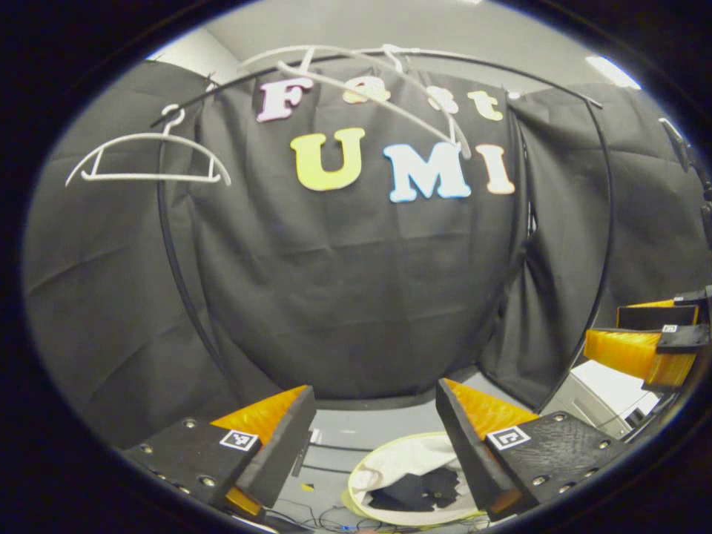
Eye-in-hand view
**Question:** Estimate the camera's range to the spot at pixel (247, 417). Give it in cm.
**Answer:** Maybe 8.8 centimeters.

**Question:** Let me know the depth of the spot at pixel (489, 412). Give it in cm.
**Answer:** 8.2 centimeters from the camera.

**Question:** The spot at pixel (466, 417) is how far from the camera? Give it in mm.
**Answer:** Somewhere near 82 millimeters.

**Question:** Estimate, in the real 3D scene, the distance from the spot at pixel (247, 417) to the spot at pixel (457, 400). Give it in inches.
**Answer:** Somewhere around 4.4 inches.

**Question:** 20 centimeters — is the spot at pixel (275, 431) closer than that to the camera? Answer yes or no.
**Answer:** Yes.

